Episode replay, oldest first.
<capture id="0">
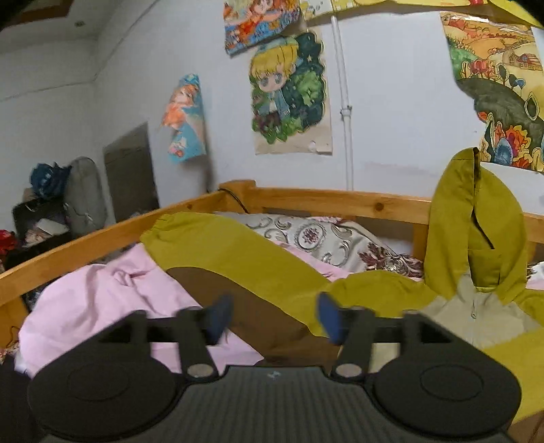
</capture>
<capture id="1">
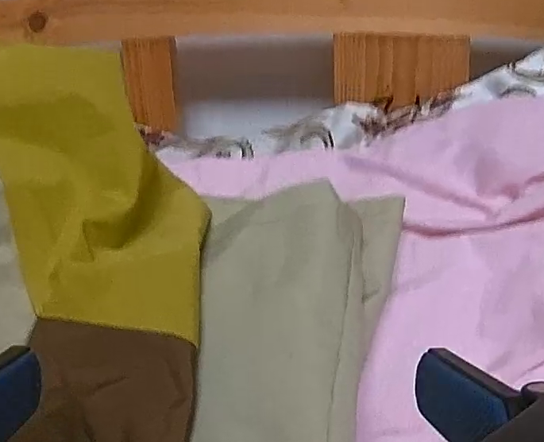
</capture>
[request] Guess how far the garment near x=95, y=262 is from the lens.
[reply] 251 mm.
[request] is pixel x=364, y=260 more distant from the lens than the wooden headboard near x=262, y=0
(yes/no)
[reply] No.
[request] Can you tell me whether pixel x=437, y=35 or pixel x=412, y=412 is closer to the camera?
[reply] Pixel x=412, y=412.
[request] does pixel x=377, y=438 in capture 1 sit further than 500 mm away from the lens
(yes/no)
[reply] No.
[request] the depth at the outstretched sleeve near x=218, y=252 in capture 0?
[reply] 459 mm.
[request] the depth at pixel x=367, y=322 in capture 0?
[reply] 83 mm.
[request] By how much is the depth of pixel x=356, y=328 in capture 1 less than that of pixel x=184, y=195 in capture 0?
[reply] 861 mm.
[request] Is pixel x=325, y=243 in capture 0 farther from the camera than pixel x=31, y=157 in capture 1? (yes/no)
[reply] Yes.
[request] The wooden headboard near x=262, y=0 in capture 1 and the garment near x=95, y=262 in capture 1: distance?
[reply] 312 mm.
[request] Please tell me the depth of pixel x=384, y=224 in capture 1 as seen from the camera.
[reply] 295 mm.
